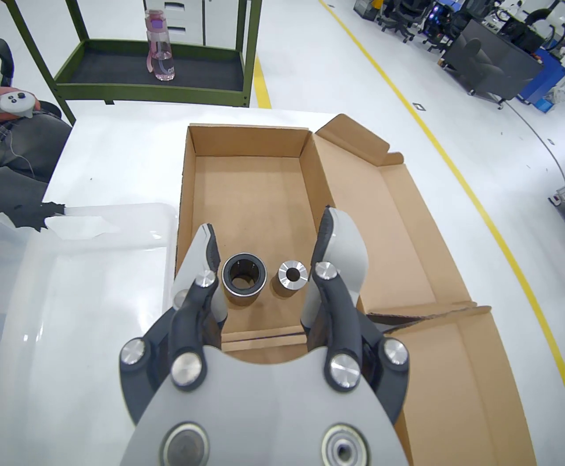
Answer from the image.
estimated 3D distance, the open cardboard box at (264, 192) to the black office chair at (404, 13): 430.6 centimeters
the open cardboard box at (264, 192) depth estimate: 37.8 centimeters
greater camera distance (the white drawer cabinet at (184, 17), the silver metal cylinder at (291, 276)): the white drawer cabinet
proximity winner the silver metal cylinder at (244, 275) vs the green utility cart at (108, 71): the silver metal cylinder
